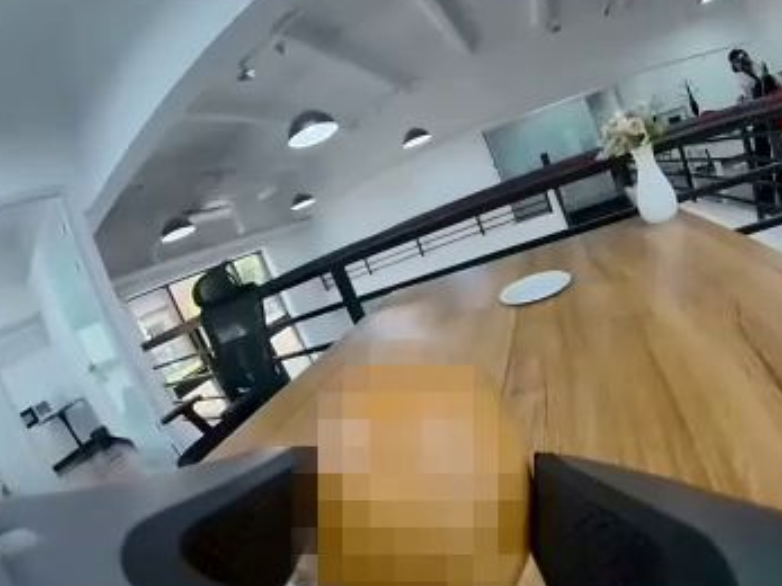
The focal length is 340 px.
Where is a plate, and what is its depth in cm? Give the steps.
Location: (535, 289)
Edge pixels: (501, 299), (570, 276)
Apparent span = √((570 − 501)² + (299 − 276)²) = 73 px
Real span ≈ 15.2 cm
Distance = focal length × real span ÷ apparent span = 340 × 15.2 ÷ 73 = 70.8 cm
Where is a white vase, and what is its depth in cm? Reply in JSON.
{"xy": [654, 185], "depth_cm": 77.0}
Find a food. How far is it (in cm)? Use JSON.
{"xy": [420, 501], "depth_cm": 7.7}
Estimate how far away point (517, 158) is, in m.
5.855
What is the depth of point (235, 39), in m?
1.315
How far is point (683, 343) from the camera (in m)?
0.342
